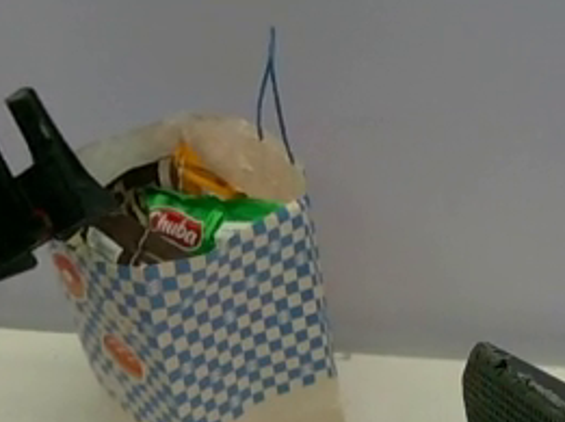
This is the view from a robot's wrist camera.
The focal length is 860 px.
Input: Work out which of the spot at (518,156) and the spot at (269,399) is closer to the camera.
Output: The spot at (269,399) is in front.
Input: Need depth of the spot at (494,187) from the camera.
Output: The depth is 33.1 inches.
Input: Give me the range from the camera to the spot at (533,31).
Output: Approximately 30.0 inches.
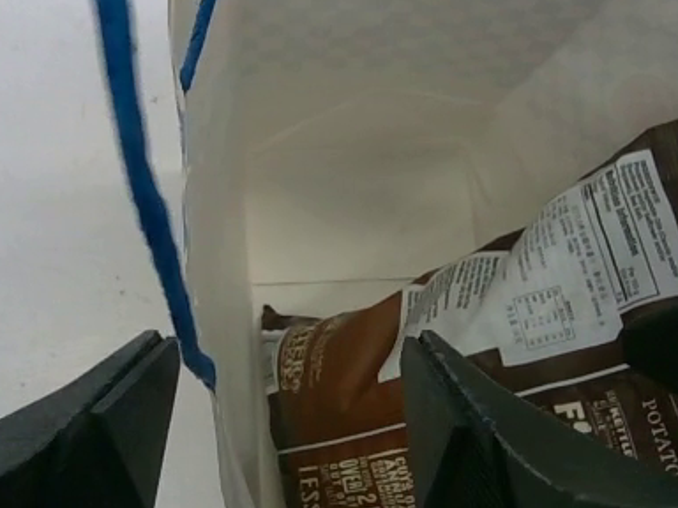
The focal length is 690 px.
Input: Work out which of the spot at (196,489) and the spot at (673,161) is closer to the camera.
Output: The spot at (673,161) is in front.
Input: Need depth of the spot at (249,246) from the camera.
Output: The depth is 17.4 inches.
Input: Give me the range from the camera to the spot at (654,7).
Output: Approximately 10.2 inches.
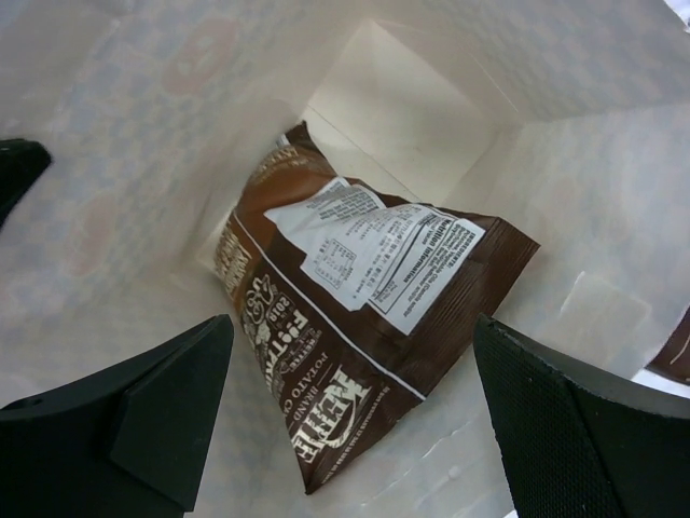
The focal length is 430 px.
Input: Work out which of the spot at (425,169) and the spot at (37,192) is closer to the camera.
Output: The spot at (37,192) is in front.
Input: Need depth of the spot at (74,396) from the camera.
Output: The depth is 3.0 inches.
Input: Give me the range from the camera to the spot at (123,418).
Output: Approximately 3.1 inches.
